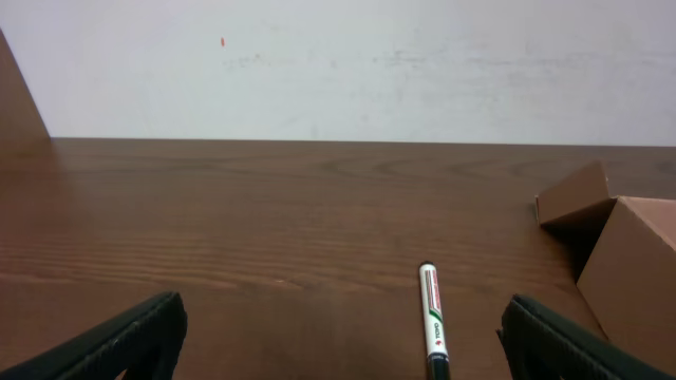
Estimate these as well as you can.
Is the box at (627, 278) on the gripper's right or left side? Right
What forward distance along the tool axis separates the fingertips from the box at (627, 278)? 12.8 cm
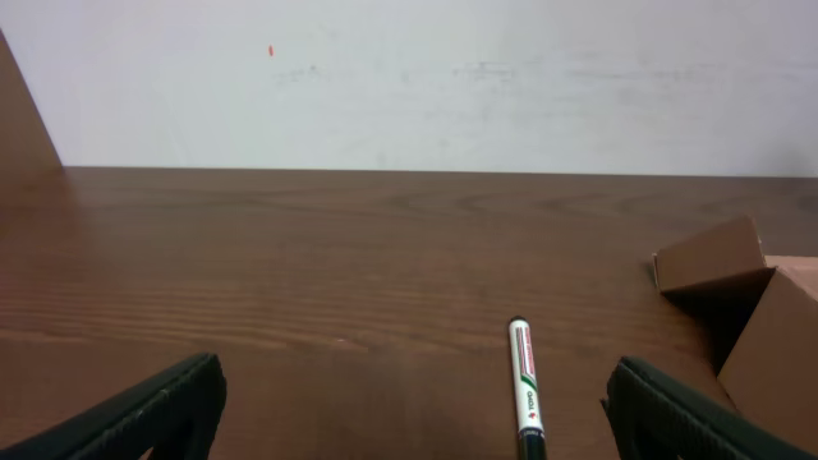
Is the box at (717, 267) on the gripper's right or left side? Right
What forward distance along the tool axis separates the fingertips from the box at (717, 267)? 18.7 cm
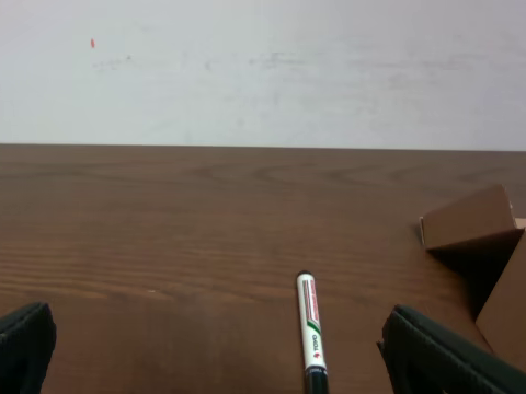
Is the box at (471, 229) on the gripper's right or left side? Right
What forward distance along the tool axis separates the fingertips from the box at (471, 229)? 19.1 cm
